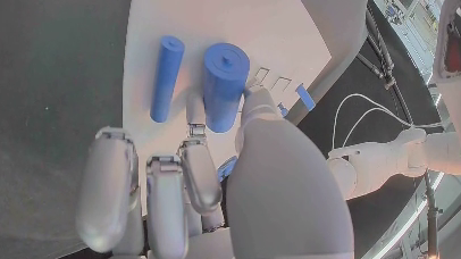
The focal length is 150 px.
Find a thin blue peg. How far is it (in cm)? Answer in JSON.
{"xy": [167, 77], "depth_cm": 8.4}
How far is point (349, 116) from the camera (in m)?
0.602
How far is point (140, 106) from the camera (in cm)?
10.3
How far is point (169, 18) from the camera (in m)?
0.071
